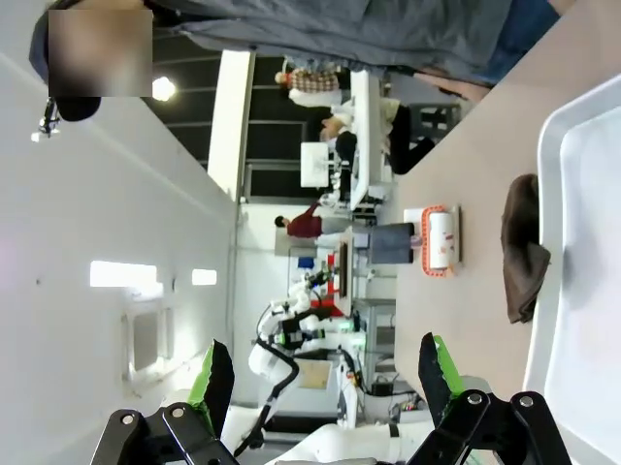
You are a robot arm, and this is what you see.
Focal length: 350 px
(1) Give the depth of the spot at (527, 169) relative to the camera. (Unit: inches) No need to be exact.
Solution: Approx. 16 in
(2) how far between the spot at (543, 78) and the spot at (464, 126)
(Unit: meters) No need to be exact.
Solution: Approx. 0.26 m
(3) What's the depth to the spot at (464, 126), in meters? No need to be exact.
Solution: Approx. 0.61 m
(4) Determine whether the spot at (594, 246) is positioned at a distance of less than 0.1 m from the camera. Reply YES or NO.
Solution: NO
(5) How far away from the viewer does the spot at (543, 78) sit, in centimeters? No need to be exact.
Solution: Approx. 34 cm
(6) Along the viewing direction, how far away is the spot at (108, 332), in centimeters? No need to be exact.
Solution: Approx. 216 cm
